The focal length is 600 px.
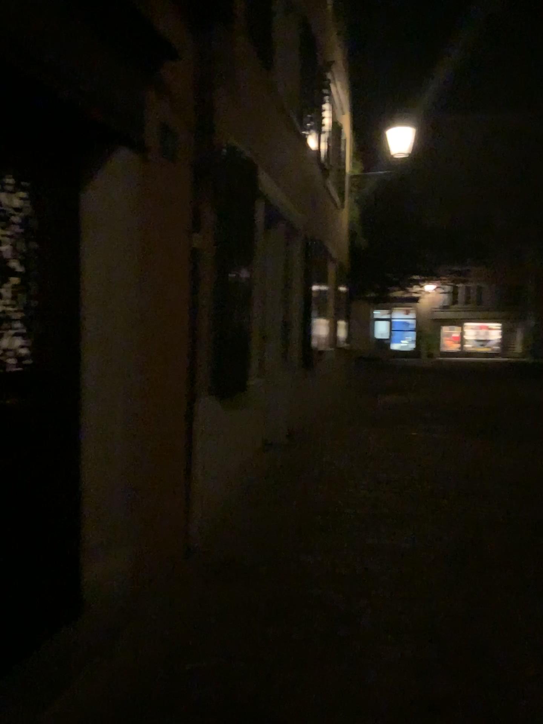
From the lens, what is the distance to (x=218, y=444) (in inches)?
146

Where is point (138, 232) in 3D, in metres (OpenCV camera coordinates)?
(-0.57, -0.53, 2.62)

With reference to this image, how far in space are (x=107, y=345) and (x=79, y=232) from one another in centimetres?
48

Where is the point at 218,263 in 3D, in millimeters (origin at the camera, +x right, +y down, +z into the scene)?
(-302, -523, 3471)

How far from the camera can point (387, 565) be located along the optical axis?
3277 millimetres

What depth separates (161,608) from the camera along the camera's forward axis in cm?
271

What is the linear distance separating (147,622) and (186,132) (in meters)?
2.32

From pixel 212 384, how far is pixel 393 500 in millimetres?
1755

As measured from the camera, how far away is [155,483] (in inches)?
110

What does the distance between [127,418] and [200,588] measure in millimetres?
958

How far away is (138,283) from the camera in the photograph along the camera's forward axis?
264 centimetres

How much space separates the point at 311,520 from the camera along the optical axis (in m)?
3.95

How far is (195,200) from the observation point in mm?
3182

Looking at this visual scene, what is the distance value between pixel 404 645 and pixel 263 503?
1854 millimetres

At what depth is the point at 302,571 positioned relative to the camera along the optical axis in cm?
318

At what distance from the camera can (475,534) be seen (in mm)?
3762

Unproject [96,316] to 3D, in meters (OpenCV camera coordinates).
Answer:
(-0.74, -0.16, 2.57)
